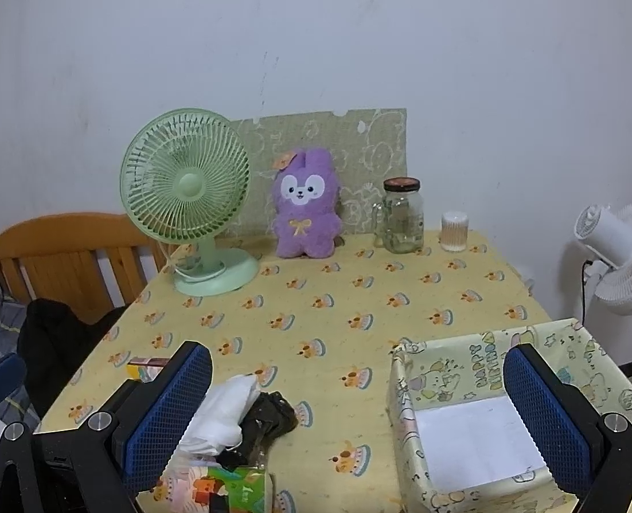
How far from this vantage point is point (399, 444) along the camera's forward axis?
0.793 feet

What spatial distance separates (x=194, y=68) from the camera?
26.16 inches

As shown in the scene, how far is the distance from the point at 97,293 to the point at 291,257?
646 mm

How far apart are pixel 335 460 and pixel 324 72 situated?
2.209 ft

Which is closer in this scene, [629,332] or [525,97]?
[525,97]

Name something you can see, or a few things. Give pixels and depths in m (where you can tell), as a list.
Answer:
- white fan (629,254): 0.545 m
- open patterned paper box (515,426)

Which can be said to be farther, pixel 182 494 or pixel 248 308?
pixel 248 308

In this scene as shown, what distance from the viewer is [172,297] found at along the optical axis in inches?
24.10

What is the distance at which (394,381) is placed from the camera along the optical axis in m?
0.282

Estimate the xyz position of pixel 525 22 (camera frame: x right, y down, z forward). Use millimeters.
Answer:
(444, -518, 548)

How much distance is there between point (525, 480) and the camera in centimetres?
15.8

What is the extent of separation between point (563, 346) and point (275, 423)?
29.7cm

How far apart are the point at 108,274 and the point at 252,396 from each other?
799 mm

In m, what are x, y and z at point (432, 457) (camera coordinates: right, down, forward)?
(0.101, 0.186, 0.274)

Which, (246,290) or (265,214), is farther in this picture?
(265,214)

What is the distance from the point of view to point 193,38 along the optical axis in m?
0.635

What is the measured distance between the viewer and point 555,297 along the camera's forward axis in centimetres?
82.5

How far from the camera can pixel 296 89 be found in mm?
675
